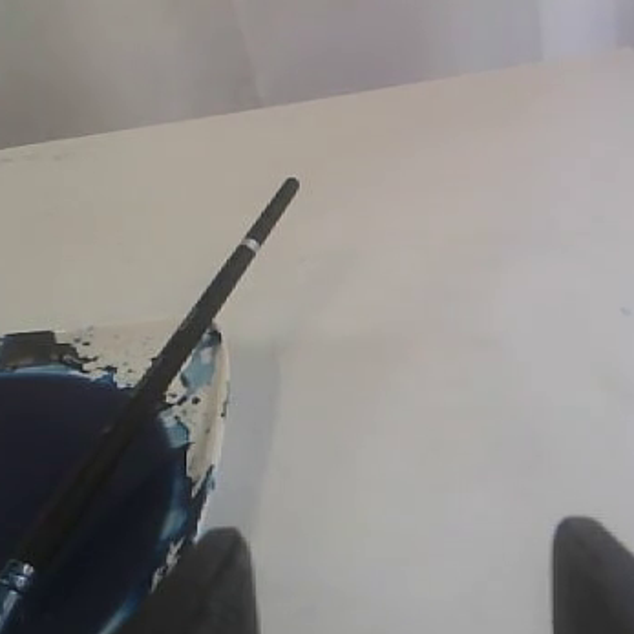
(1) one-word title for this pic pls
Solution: Painting
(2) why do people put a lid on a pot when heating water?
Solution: It keeps the heat in so the water boils faster.
(3) How far off are the gripper fingertips from the brush @ [103, 446]? [centimeters] No need to be exact.
Solution: 28 centimetres
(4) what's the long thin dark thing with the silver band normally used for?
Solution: Applying paint
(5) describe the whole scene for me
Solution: A long black-handled brush rests diagonally across a pale container with dark blue inside and a chipped, stained rim. The container sits on a plain off-white surface, with a pale, blurry background behind it. Two dark gripper fingers show at the bottom edge.
